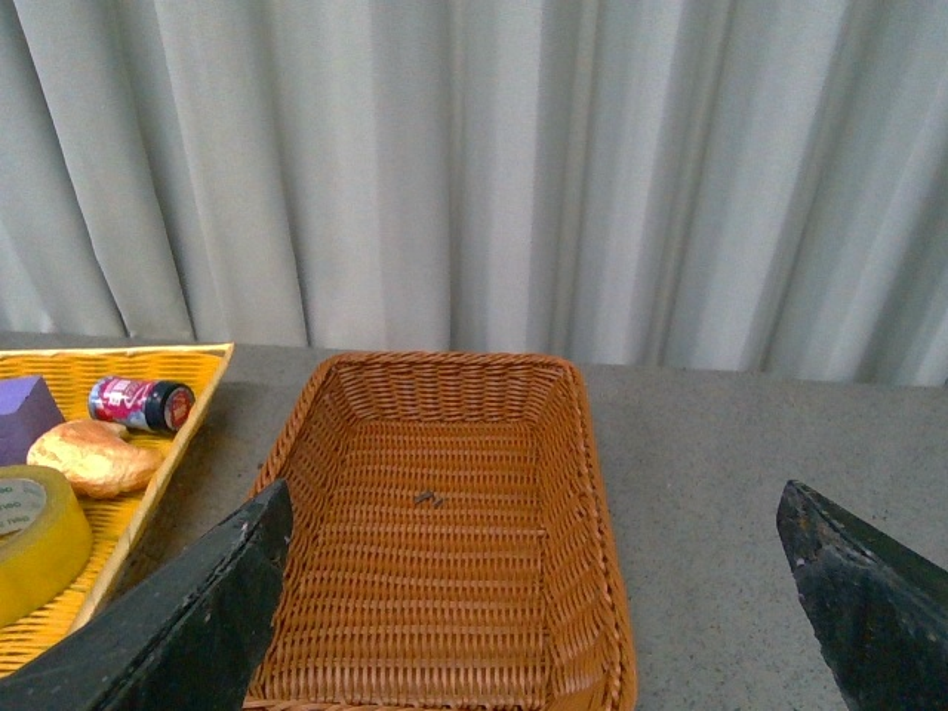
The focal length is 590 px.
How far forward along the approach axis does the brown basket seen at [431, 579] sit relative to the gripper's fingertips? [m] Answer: 0.201
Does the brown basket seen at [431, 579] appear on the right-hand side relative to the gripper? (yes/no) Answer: no
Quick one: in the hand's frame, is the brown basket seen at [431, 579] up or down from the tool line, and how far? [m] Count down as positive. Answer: 0.264
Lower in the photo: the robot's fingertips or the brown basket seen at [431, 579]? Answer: the brown basket seen at [431, 579]
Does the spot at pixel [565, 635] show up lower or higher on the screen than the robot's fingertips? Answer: lower
